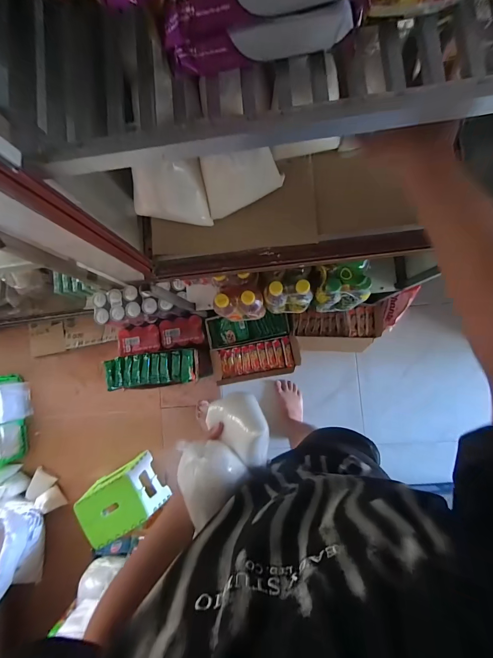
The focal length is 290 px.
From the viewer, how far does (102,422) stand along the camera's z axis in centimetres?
155.8

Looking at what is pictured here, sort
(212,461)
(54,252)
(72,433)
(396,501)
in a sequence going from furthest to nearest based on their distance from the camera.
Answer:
(72,433)
(54,252)
(212,461)
(396,501)

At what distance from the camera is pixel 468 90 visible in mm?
246

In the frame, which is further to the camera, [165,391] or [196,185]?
[165,391]

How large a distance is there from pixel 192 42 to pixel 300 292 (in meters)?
0.478

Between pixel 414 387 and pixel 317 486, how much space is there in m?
1.041

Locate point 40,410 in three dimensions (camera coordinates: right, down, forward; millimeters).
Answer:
(-1099, 437, 1555)

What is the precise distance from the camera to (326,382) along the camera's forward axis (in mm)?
1392

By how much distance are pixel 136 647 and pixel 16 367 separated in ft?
5.751

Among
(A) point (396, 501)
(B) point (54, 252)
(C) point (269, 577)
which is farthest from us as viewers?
(B) point (54, 252)

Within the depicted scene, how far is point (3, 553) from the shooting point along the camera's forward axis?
1.210 m

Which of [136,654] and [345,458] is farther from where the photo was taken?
[345,458]

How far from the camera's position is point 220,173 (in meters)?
0.475

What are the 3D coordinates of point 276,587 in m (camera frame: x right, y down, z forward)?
(0.027, 0.226, 0.254)

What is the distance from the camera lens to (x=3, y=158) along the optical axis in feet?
0.756

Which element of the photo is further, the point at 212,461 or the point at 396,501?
the point at 212,461

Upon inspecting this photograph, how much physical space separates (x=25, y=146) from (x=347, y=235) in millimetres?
446

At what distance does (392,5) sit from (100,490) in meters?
1.602

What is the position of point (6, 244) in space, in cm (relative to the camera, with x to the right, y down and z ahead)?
(-50.5, -17.7, 61.1)

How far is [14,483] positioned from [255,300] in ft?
5.323

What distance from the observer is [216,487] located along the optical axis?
450mm

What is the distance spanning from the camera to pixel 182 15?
0.212 meters

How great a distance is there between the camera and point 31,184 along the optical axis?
0.275 meters
